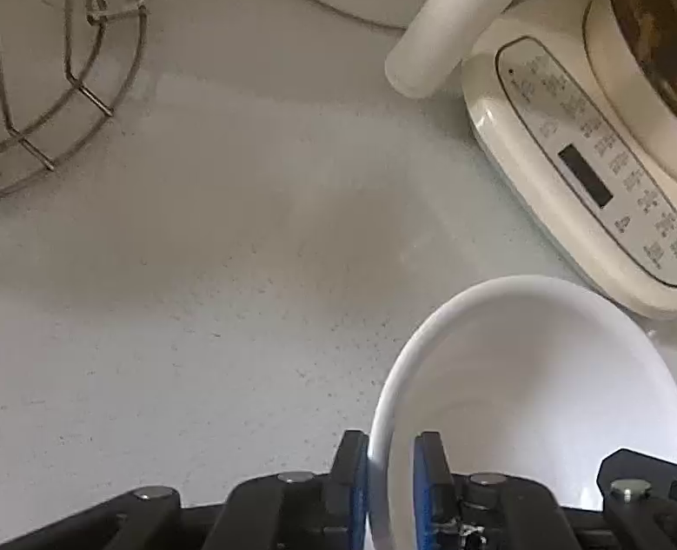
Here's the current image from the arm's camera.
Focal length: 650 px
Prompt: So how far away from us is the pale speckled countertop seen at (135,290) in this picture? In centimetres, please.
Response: I'd estimate 22.0 cm.

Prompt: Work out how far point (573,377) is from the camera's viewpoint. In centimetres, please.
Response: Point (573,377) sits about 19.0 cm away.

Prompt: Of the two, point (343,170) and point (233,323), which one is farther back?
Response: Point (343,170), I'd say.

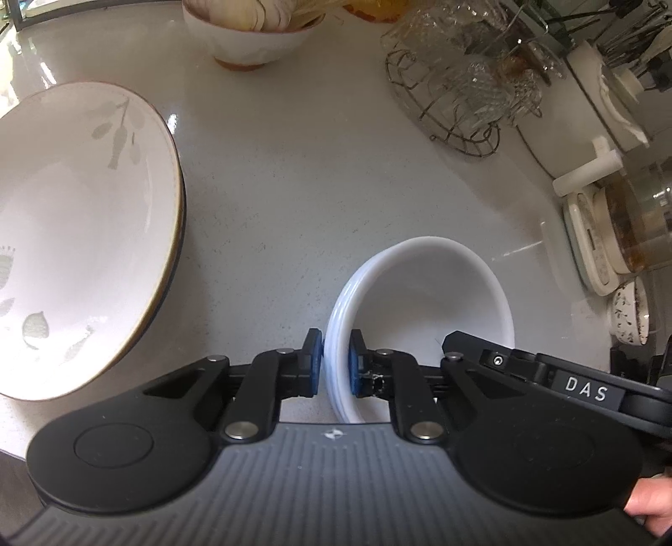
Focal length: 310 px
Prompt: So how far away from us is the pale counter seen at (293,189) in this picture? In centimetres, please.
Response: I'd estimate 21.8 cm.

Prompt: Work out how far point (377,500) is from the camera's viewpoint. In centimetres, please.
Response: Point (377,500) sits about 4.1 cm away.

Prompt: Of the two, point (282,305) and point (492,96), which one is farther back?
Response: Point (492,96), I'd say.

